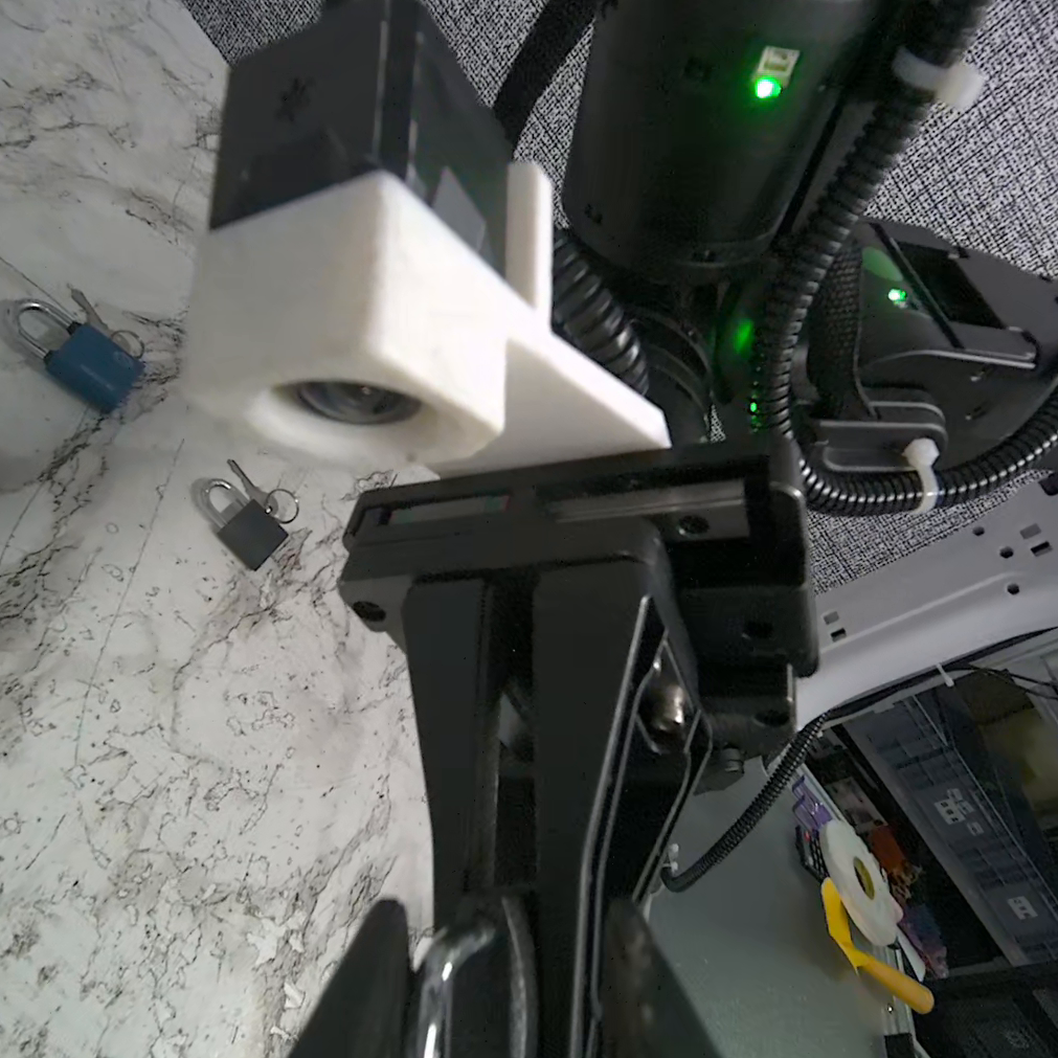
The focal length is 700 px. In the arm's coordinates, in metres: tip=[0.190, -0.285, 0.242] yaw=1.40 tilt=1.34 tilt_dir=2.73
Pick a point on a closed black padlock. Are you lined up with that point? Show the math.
Closed black padlock: pixel (255, 533)
Where the gripper would land if lowered vertically: (497, 948)
Gap right in the picture ~ 0.032 m (measured parallel to the ground, though from here the point appears left of the landing spot)
Gap up in the picture ~ 0.250 m
Picture right, in the arm's axes = (cos(yaw), sin(yaw)) = (cos(1.40), sin(1.40)) = (0.170, 0.985)
Picture up, in the arm's axes = (-sin(yaw), cos(yaw)) = (-0.985, 0.170)
Move = gap right * picture right + gap up * picture up = 0.032 * (0.170, 0.985) + 0.250 * (-0.985, 0.170) = (-0.241, 0.074) m
New position = tip + move = (0.190, -0.285) + (-0.241, 0.074) = (-0.051, -0.211) m
Length of the move = sqrt((-0.241)**2 + 0.074**2) = 0.252 m
Lined up (within 0.02 m)? 0.252 >= 0.02, so no
